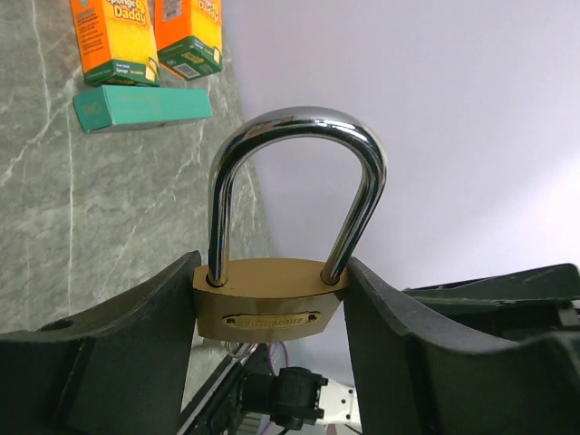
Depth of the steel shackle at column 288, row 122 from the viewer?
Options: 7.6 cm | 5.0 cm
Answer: 7.6 cm
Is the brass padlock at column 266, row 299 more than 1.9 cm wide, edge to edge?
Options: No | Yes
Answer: Yes
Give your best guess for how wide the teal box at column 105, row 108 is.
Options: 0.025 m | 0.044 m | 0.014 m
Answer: 0.044 m
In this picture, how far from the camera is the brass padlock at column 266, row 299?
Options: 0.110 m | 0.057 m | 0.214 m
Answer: 0.110 m
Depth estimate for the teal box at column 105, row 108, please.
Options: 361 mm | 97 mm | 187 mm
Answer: 361 mm
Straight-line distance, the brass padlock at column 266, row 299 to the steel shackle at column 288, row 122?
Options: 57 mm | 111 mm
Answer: 57 mm
